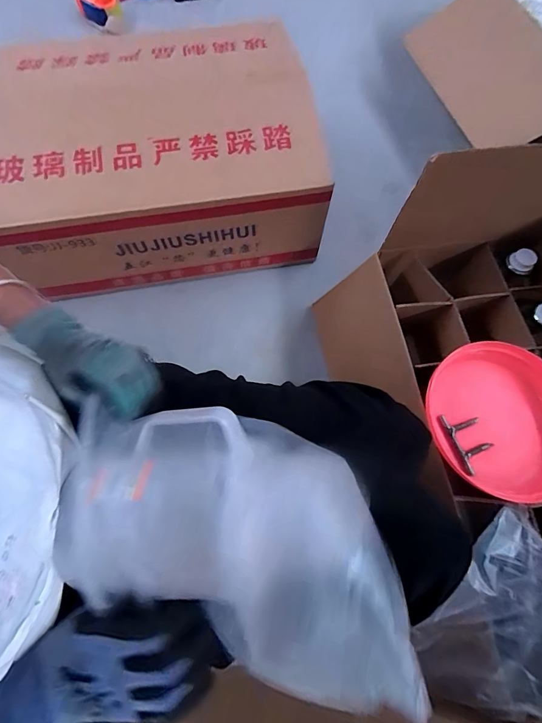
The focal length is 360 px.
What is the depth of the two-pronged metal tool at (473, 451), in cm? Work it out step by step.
Opposite edges: (442, 415), (473, 475)
True size parallel to the image plane ~ 10.5 cm
Size in pixels = sqrt((473 - 442)**2 + (475 - 415)**2) = 68 px
Depth = focal length * true size / size in pixels = 360 * 10.5 / 68 = 55.6 cm
